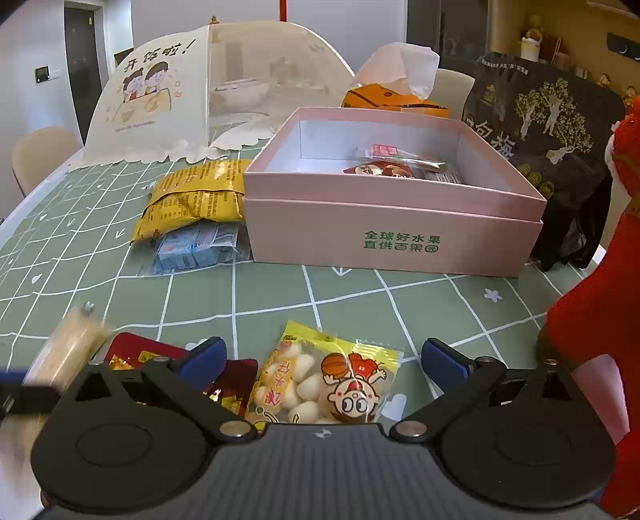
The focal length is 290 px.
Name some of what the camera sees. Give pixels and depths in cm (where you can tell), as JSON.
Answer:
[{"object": "red plush toy", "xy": [600, 328]}, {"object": "orange tissue box", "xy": [384, 98], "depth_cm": 36.3}, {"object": "mesh food cover", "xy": [208, 92]}, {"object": "black bag", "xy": [552, 132], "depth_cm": 17.7}, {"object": "red snack packet", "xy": [136, 352], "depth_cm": 13.9}, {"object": "gold bag", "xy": [196, 196], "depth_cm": 20.5}]

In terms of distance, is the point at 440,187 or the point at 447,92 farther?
the point at 447,92

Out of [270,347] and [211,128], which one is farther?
[211,128]

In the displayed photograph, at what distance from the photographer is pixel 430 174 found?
29.5cm

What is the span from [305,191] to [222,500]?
15.4cm

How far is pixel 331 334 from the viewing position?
16.0cm

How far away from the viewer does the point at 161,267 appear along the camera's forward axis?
0.656ft

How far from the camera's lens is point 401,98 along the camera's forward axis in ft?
1.106

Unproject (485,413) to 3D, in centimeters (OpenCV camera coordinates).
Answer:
(3.8, 3.3, 5.6)

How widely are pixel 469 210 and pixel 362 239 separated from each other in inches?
2.71

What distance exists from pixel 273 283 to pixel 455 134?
0.895 feet

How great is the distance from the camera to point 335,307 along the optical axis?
175 millimetres

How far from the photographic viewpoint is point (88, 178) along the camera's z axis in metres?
0.364

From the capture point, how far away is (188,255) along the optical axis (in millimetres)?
195

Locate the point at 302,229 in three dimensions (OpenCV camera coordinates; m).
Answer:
(-0.012, -0.025, 0.183)

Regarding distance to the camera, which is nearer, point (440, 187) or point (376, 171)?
point (440, 187)

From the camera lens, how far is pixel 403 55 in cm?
29.9

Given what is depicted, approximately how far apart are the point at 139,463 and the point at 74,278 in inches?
9.30
